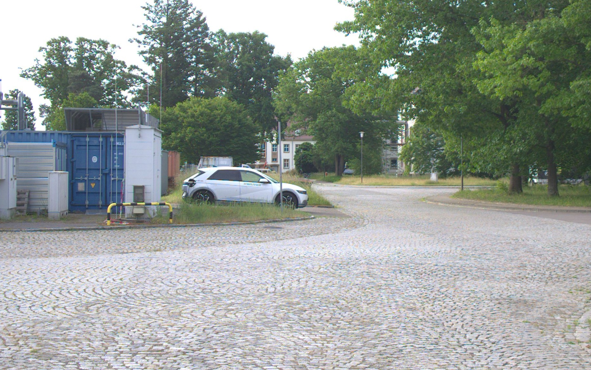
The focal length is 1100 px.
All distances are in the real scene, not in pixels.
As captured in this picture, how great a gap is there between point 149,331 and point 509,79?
35.8 m

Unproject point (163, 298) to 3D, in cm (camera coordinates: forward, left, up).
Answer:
(1335, 161, -137)

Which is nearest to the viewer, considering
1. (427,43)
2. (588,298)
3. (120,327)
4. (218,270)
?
(120,327)

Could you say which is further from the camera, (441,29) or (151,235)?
(441,29)

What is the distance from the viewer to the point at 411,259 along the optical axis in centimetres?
1942

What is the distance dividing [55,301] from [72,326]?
1854mm

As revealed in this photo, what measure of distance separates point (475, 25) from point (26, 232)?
91.1 ft

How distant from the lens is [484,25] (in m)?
49.4

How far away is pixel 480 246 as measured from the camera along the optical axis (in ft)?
74.4

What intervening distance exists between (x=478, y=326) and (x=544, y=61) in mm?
31881

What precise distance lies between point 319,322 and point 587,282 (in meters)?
7.27

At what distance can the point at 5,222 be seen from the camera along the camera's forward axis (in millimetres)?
28662

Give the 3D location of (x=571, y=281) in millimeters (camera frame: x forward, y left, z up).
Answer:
(17238, -4349, -1506)

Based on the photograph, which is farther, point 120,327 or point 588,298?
point 588,298

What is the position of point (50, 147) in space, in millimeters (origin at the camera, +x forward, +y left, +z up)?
(32446, 7257, 1102)

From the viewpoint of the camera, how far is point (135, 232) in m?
28.1

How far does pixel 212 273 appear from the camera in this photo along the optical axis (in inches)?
654

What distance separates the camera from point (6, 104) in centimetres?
3757

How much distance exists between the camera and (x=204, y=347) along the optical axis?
31.8ft

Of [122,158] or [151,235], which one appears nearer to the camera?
[151,235]

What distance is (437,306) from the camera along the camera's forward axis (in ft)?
44.1

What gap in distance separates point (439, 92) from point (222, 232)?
28.0 meters

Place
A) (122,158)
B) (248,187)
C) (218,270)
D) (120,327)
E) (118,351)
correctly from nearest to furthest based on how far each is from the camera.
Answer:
(118,351) < (120,327) < (218,270) < (122,158) < (248,187)
